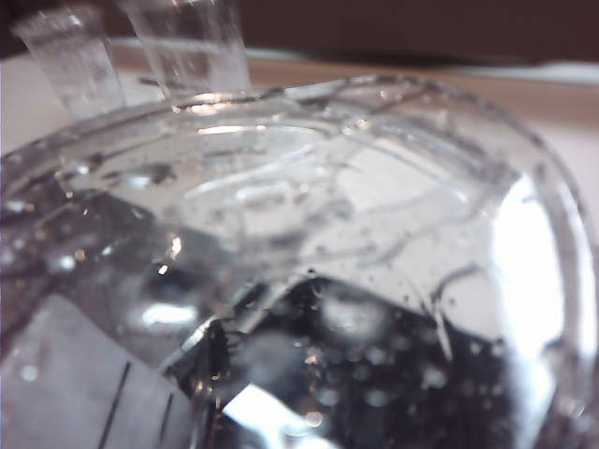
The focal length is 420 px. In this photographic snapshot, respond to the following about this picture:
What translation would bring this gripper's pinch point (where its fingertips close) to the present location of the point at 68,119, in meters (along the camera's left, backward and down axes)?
(0.301, -0.466, -0.174)

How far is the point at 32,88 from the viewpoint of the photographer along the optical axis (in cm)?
71.8

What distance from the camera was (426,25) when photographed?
46.4 cm

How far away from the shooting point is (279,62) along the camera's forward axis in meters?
0.622

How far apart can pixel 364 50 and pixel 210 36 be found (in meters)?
0.265

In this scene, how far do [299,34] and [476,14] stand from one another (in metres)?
0.237

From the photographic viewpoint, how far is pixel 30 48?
452 mm

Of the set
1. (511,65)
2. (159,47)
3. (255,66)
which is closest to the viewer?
(159,47)

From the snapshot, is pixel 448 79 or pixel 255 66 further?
pixel 255 66

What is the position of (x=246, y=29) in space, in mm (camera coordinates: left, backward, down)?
(85, -625, -283)

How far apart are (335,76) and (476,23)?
0.172m

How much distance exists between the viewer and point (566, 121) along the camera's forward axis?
36.1 cm

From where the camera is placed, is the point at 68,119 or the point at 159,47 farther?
the point at 68,119

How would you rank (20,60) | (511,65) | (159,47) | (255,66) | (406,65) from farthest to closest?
1. (20,60)
2. (255,66)
3. (406,65)
4. (511,65)
5. (159,47)

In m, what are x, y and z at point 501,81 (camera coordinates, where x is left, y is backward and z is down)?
(-0.204, -0.445, -0.147)

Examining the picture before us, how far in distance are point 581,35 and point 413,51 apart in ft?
0.554

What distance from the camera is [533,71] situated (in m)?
0.449

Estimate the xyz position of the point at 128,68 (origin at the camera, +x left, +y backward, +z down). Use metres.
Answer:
(0.293, -0.712, -0.257)

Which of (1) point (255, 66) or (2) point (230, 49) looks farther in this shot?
(1) point (255, 66)

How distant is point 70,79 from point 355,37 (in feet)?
1.091

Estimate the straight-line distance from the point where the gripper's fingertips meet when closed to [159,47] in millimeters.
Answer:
296

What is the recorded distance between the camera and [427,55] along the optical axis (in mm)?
496

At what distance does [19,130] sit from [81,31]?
0.182 m

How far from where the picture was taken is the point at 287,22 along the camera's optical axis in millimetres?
572

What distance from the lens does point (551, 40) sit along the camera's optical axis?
1.317ft

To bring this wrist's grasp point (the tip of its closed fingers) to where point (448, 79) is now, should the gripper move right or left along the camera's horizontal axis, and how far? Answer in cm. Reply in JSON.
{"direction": "right", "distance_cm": 16.8}
